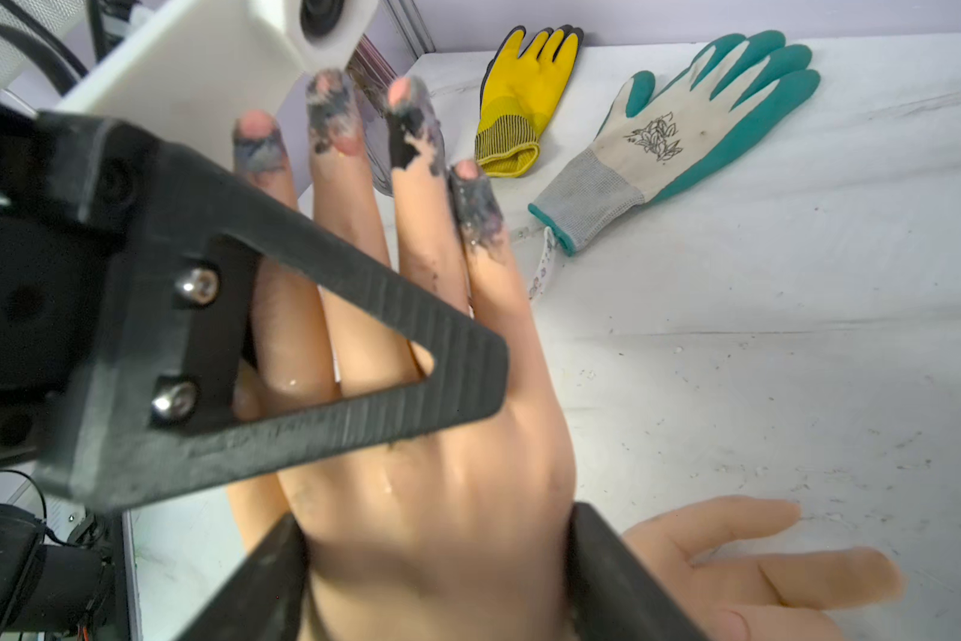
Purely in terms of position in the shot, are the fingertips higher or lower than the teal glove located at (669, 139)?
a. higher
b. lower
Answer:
b
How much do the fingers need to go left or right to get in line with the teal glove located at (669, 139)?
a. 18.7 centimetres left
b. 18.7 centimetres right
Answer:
b
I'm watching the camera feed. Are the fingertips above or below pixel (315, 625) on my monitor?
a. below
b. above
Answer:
b
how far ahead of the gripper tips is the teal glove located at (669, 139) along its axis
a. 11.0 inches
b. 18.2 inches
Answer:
a
